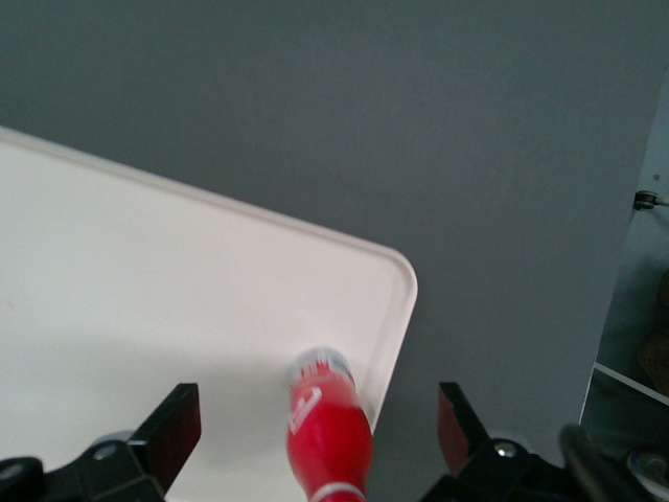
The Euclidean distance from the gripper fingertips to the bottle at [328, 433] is 8.3 centimetres.
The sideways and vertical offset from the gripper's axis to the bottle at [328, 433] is 0.4 centimetres right and 5.6 centimetres down.
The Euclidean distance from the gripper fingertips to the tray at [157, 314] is 20.8 centimetres.
